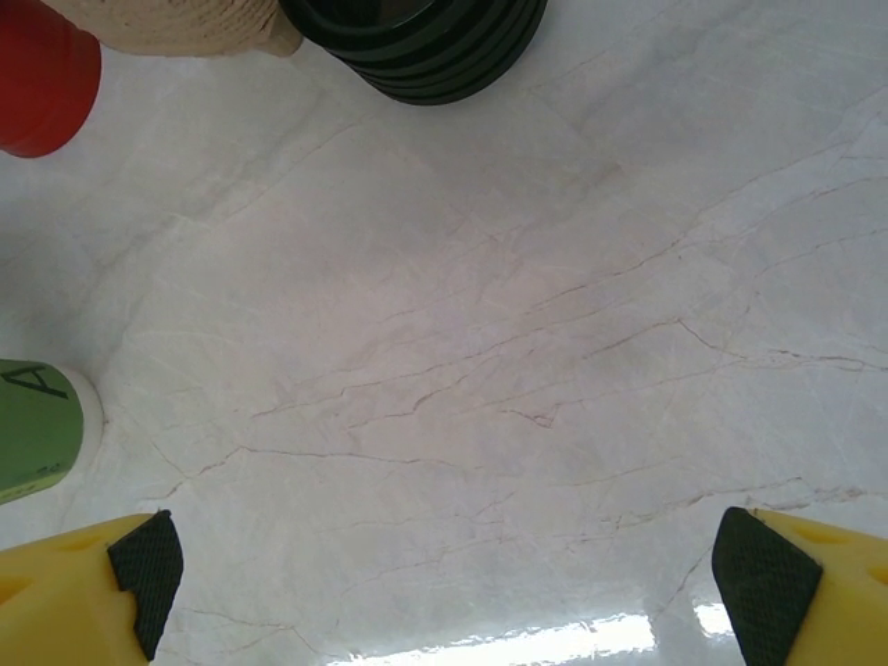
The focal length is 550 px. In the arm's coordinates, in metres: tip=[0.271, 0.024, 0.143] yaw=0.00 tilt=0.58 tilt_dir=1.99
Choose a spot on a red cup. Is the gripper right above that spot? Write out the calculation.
Red cup: pixel (50, 61)
Going straight down, the gripper lands at: (530, 441)
Offset right in the image ≈ -0.227 m
Offset up in the image ≈ 0.185 m
Image right, in the arm's axes = (cos(yaw), sin(yaw)) = (cos(0.00), sin(0.00)) = (1.000, 0.000)
Image up, in the arm's axes = (-sin(yaw), cos(yaw)) = (0.000, 1.000)
Move = offset right · image right + offset up · image up = -0.227 · (1.000, 0.000) + 0.185 · (0.000, 1.000) = (-0.227, 0.185) m
Target = tip + move = (0.271, 0.024) + (-0.227, 0.185) = (0.044, 0.209) m
Distance to move = √((-0.227)² + 0.185²) = 0.293 m
Lined up (within 0.02 m)? 0.293 ≥ 0.02, so no
